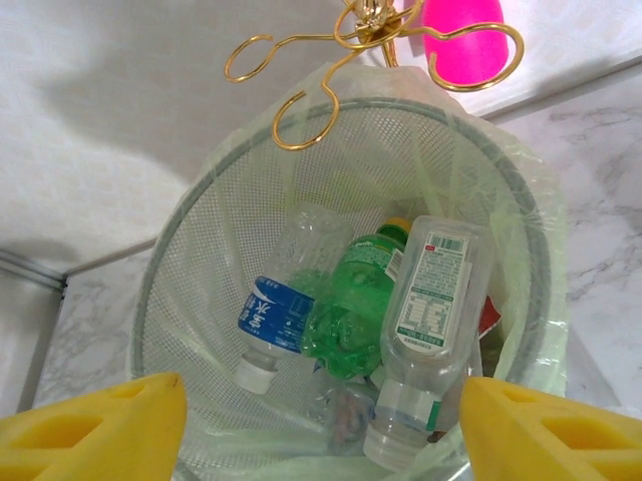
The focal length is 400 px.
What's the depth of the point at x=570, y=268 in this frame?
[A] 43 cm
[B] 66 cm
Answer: A
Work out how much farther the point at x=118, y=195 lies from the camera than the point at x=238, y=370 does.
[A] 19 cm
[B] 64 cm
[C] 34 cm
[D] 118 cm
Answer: C
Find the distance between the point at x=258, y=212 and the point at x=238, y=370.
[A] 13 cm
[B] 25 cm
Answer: A
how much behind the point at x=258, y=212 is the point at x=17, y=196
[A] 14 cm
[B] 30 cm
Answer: B
